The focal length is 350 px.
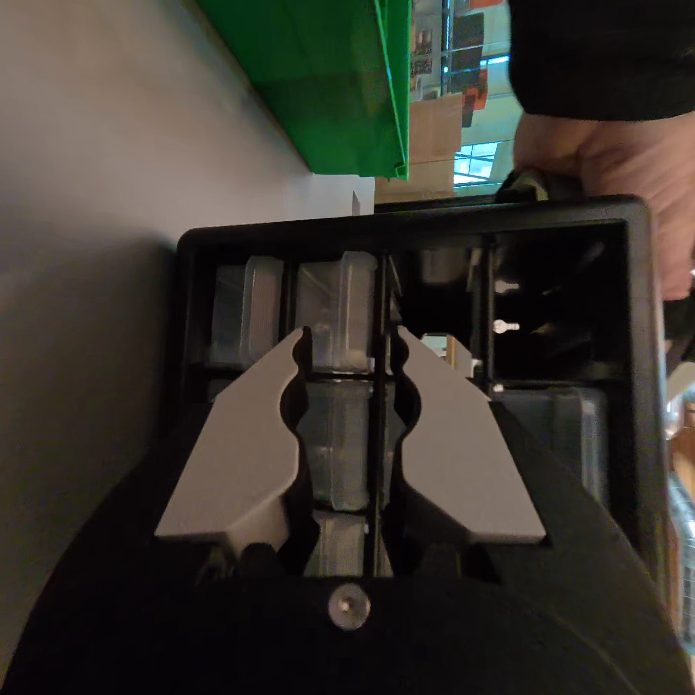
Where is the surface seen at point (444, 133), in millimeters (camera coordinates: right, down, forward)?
(841, -1823, 3095)

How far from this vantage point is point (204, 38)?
217mm

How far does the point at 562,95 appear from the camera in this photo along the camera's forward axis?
135mm

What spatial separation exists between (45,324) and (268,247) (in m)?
0.091

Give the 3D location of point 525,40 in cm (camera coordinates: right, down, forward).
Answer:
(6.3, -10.8, 12.8)

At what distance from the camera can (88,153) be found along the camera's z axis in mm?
145

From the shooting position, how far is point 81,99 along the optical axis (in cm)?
14.3

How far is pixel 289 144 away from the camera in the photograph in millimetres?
335

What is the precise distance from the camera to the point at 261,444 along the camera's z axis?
0.259 feet

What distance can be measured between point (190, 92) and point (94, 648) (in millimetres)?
247

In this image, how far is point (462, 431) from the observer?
3.25 inches

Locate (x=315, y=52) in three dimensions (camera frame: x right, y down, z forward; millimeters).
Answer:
(-19, -185, 230)

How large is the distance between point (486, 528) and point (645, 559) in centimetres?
10.1

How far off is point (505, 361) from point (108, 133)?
9.03 inches

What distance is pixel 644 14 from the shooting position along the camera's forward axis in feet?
0.345

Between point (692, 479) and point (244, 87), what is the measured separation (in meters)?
4.781

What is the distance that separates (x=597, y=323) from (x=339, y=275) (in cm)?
11.1

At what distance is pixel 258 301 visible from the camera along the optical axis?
0.168 m
